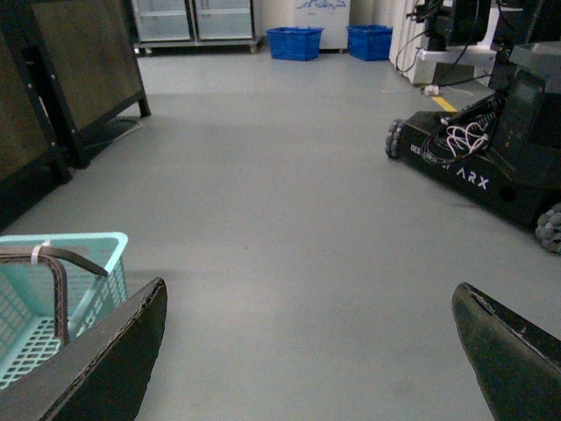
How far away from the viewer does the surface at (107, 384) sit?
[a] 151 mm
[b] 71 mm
[b] 71 mm
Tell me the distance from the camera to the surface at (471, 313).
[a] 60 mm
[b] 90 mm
[b] 90 mm
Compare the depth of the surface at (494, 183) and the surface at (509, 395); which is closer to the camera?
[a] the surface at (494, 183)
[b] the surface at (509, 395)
[b] the surface at (509, 395)
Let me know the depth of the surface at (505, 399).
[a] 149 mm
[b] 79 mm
[b] 79 mm
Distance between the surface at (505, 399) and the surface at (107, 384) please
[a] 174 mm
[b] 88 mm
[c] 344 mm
[b] 88 mm
